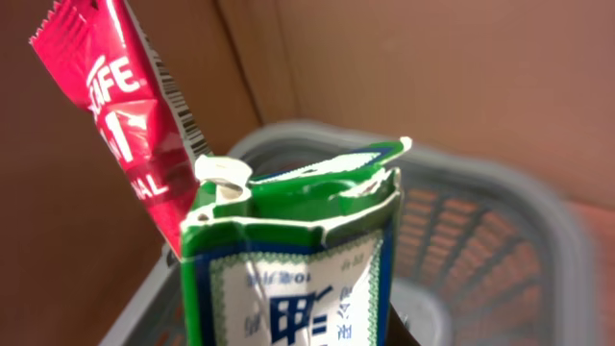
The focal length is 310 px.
nearer the camera, pixel 434,164 or pixel 74,280: pixel 434,164
nearer the camera, pixel 502,101 or pixel 54,163: pixel 54,163
deeper object, pixel 571,81 vs pixel 53,264: pixel 571,81
lens-to-pixel 412,314 distance: 16.6 in
pixel 54,163 → pixel 53,264 length: 3.8 in
